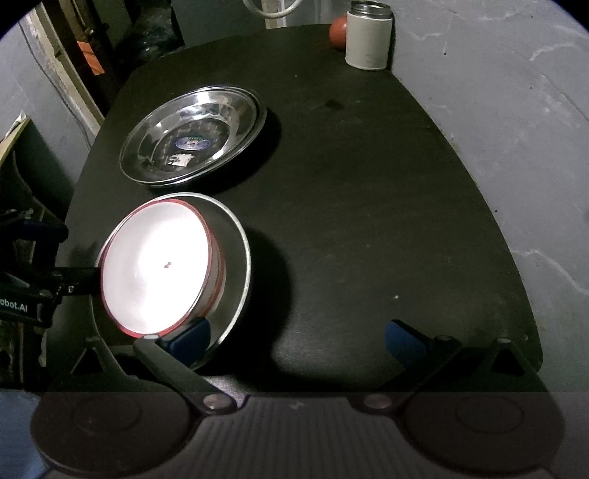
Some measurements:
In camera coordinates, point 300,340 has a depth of 18.8 centimetres.
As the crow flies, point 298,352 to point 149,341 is 12.0 centimetres.
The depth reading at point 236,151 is 22.9 centimetres.
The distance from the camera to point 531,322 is 17.6 centimetres.
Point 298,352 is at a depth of 18.5 centimetres.
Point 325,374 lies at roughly 17.7 centimetres from the camera.
